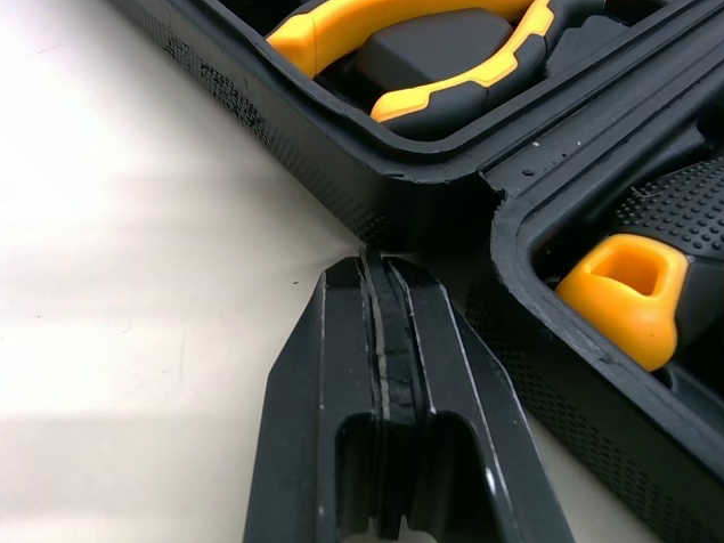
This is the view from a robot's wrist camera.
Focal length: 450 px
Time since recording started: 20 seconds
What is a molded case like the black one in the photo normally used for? Storing and carrying tools
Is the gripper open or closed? It looks closed
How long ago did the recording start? The recording started 20 seconds ago.
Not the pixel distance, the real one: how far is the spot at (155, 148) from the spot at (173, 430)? The segment joining the spot at (155, 148) and the spot at (173, 430) has a length of 73 mm.
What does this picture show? A black gripper is beside an open black case holding yellow-orange and black tools on a pale surface.
